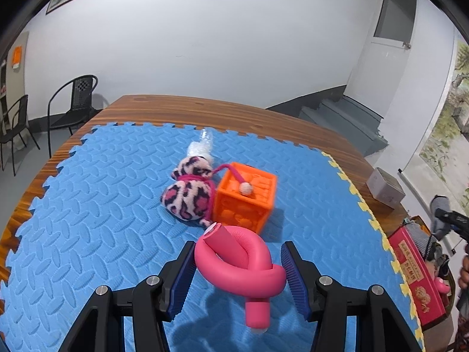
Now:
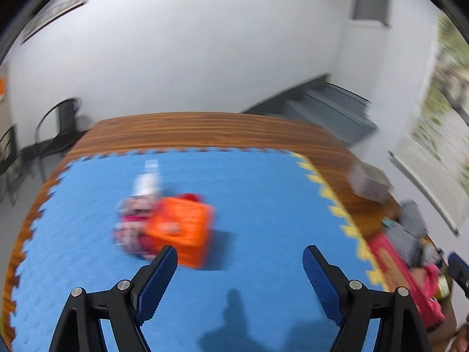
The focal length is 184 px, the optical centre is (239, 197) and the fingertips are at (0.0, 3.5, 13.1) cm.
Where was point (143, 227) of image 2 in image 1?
[204, 187]
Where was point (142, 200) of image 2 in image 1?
[203, 160]
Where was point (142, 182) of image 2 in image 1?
[196, 147]
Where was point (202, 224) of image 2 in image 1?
[271, 190]
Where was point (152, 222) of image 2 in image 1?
[221, 181]
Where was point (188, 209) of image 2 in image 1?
[254, 175]
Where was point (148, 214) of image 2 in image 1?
[206, 175]
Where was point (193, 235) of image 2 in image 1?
[265, 198]
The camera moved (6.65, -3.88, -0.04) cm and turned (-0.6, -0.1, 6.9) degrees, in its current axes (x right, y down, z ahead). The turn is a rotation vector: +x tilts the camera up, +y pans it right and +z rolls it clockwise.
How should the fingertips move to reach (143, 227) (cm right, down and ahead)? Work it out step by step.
Match in image 1: (204, 187)
Lens distortion: too large to triangulate
Estimated depth ≈ 17.1 cm
Right of the camera ≈ -9.9 cm
Down from the camera ≈ 3.1 cm
From the fingertips = (right, down, depth) - fingertips = (-9.9, 3.1, 17.1) - (0.0, 3.5, 13.1) = (-9.9, -0.4, 4.0) cm
If I closed now, would that point be between the fingertips? no
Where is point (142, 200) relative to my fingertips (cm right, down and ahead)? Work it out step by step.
Match in image 1: (203, 160)
Lens distortion: too large to triangulate
Estimated depth ≈ 18.5 cm
Right of the camera ≈ -10.8 cm
Down from the camera ≈ 0.4 cm
From the fingertips = (right, down, depth) - fingertips = (-10.8, 0.4, 18.5) - (0.0, 3.5, 13.1) = (-10.8, -3.1, 5.4) cm
If I closed now, would that point be between the fingertips? no
